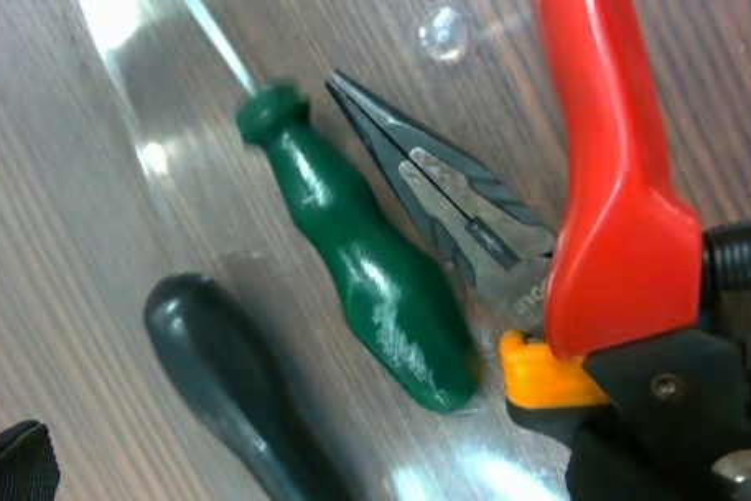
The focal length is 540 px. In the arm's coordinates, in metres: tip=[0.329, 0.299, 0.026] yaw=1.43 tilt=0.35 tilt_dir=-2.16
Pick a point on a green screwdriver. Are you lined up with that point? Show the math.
Green screwdriver: pixel (405, 317)
Spot straight below the gripper: (363, 359)
Error right in the picture ≈ 0.013 m
Error up in the picture ≈ 0.021 m
Picture right, in the arm's axes = (cos(yaw), sin(yaw)) = (cos(1.43), sin(1.43)) = (0.140, 0.990)
Picture up, in the arm's axes = (-sin(yaw), cos(yaw)) = (-0.990, 0.140)
Move = error right · picture right + error up · picture up = 0.013 · (0.140, 0.990) + 0.021 · (-0.990, 0.140) = (-0.019, 0.016) m
New position = tip + move = (0.329, 0.299) + (-0.019, 0.016) = (0.310, 0.315) m
Length of the move = √((-0.019)² + 0.016²) = 0.025 m
Lined up (within 0.02 m)? 0.025 ≥ 0.02, so no
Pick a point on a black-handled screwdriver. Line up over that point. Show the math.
Black-handled screwdriver: pixel (211, 346)
Spot straight below the gripper: (363, 359)
Error right in the picture ≈ -0.029 m
Error up in the picture ≈ 0.008 m
Picture right, in the arm's axes = (cos(yaw), sin(yaw)) = (cos(1.43), sin(1.43)) = (0.140, 0.990)
Picture up, in the arm's axes = (-sin(yaw), cos(yaw)) = (-0.990, 0.140)
Move = error right · picture right + error up · picture up = -0.029 · (0.140, 0.990) + 0.008 · (-0.990, 0.140) = (-0.012, -0.028) m
New position = tip + move = (0.329, 0.299) + (-0.012, -0.028) = (0.317, 0.271) m
Length of the move = √((-0.012)² + (-0.028)²) = 0.030 m
Already lined up (within 0.02 m)? 0.030 ≥ 0.02, so no
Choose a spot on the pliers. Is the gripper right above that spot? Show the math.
Pliers: pixel (679, 407)
Spot straight below the gripper: (363, 359)
Error right in the picture ≈ 0.055 m
Error up in the picture ≈ 0.016 m (measured parallel to the ground, though from here the point appears below the landing spot)
Picture right, in the arm's axes = (cos(yaw), sin(yaw)) = (cos(1.43), sin(1.43)) = (0.140, 0.990)
Picture up, in the arm's axes = (-sin(yaw), cos(yaw)) = (-0.990, 0.140)
Move = error right · picture right + error up · picture up = 0.055 · (0.140, 0.990) + 0.016 · (-0.990, 0.140) = (-0.008, 0.057) m
New position = tip + move = (0.329, 0.299) + (-0.008, 0.057) = (0.321, 0.356) m
Length of the move = √((-0.008)² + 0.057²) = 0.058 m
Lined up (within 0.02 m)? 0.058 ≥ 0.02, so no
